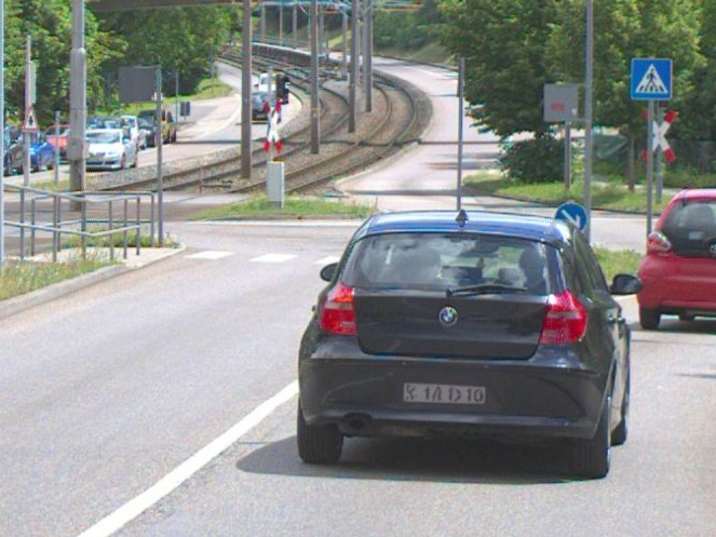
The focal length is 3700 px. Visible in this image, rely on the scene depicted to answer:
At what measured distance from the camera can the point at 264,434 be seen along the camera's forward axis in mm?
22421

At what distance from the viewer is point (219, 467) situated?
20193mm

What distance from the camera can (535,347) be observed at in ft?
63.4

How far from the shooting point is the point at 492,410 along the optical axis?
63.1 feet

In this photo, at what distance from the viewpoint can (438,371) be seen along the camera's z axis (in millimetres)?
19239
